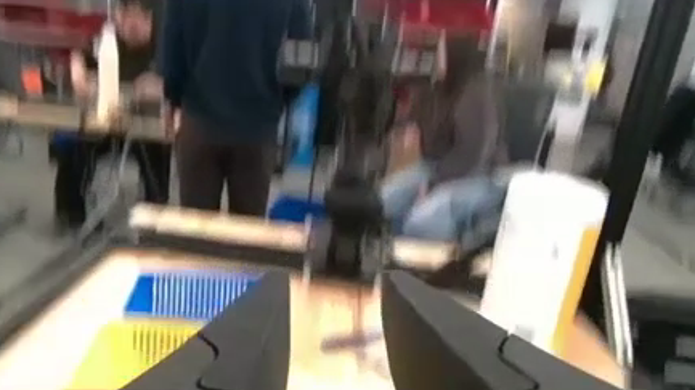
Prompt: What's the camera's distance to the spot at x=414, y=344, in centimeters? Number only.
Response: 8.5

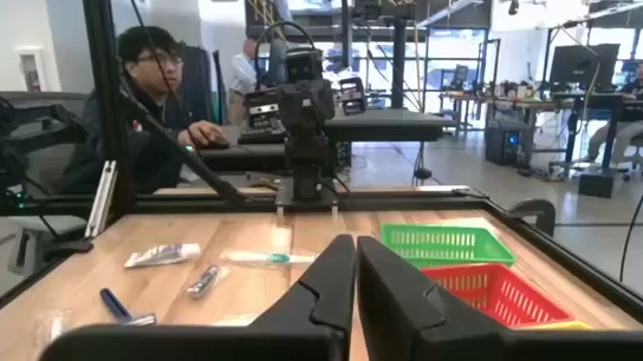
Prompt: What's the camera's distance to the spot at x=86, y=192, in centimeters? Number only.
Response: 83.3

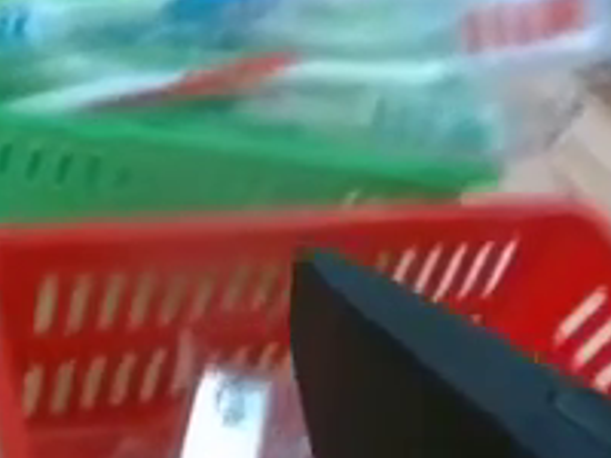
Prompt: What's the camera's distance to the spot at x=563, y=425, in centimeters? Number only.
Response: 7.4

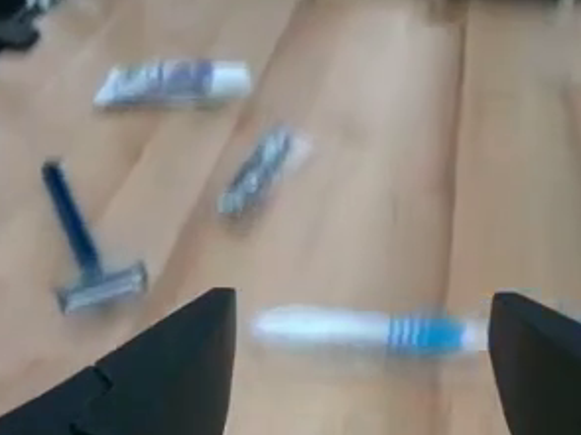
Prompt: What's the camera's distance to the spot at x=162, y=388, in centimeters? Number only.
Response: 6.9

